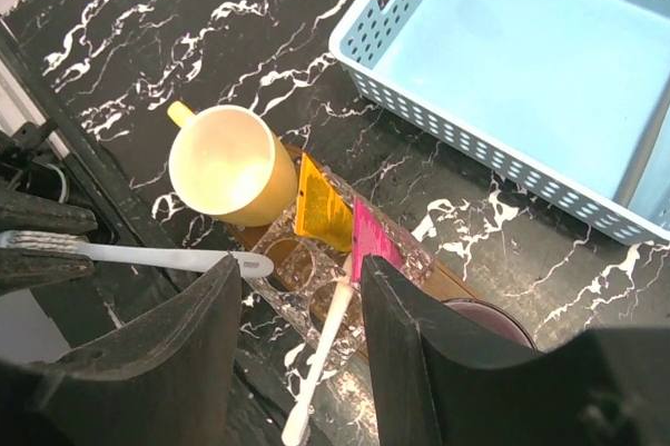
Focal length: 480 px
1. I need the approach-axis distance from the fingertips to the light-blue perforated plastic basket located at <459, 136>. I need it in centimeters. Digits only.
20.7
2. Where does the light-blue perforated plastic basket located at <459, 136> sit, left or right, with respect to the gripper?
right
